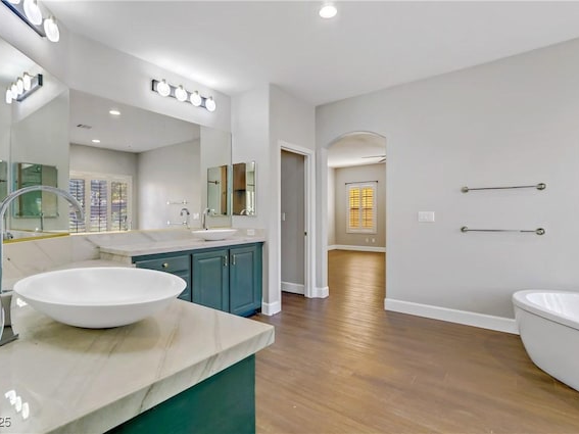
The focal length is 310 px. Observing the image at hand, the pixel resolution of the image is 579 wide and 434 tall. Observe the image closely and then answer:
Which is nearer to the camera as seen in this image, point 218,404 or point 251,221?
point 218,404

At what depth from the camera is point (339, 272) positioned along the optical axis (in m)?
6.31

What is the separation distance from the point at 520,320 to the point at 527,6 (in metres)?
2.36

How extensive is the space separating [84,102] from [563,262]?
443cm

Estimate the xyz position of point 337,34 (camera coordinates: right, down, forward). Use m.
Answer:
(0.40, -1.55, 2.62)

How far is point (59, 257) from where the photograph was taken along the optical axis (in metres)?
2.20

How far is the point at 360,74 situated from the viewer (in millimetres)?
3409

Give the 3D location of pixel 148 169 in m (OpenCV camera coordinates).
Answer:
(-1.39, -0.47, 2.98)

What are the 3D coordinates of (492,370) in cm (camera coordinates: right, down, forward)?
(152, 115, 236)

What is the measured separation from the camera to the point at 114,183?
275cm

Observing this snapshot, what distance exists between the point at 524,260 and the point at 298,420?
266 centimetres

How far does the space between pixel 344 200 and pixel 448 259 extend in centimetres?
666

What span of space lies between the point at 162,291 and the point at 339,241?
9.36 meters

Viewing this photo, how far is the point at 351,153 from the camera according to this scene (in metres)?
7.68

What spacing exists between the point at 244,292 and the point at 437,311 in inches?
85.0

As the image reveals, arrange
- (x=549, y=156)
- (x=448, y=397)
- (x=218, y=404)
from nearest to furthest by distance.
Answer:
(x=218, y=404), (x=448, y=397), (x=549, y=156)

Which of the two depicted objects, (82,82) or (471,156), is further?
(471,156)

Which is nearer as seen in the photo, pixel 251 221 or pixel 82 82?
pixel 82 82

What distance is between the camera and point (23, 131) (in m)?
1.77

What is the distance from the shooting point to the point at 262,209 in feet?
12.0

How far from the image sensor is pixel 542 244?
298 centimetres

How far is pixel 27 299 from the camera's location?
74cm

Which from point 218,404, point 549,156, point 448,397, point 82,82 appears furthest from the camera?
point 549,156
